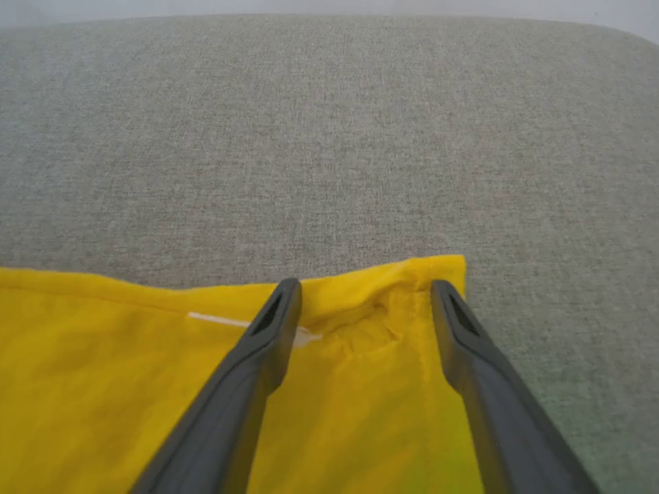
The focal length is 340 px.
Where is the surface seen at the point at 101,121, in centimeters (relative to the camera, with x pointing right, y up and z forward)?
(-10.5, 5.9, 16.5)

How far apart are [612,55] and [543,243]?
0.624 ft

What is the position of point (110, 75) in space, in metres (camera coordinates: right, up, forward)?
(-0.117, 0.092, 0.189)

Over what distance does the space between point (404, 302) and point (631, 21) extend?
45.4 cm

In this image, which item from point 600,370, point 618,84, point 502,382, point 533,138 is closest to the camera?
point 502,382

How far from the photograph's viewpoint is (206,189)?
13.9 centimetres

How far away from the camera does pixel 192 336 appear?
0.10m

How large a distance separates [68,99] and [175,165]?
83 mm

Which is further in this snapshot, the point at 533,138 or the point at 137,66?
the point at 137,66

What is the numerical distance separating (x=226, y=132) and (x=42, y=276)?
8.7cm

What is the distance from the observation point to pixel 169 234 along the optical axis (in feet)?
0.42

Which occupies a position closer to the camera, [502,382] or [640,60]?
[502,382]

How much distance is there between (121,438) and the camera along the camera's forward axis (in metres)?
0.09

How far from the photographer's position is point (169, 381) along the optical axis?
0.10 metres

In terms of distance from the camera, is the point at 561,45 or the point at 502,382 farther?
the point at 561,45

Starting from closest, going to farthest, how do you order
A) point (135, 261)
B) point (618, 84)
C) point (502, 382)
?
point (502, 382)
point (135, 261)
point (618, 84)

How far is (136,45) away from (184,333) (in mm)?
194

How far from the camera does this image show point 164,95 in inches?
6.93

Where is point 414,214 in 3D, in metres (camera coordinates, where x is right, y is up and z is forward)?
(0.033, 0.013, 0.129)

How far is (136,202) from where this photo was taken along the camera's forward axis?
137 millimetres

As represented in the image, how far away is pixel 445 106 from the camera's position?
0.17 meters

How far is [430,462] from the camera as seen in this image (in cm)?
8.7

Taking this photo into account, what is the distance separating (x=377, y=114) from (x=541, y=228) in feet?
0.30
